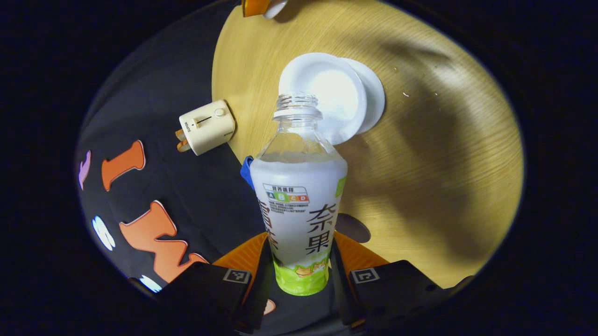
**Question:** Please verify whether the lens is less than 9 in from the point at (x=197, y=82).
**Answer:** no

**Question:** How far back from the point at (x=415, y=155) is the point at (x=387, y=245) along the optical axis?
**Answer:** 3.7 in

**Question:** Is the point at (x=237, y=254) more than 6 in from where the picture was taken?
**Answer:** no

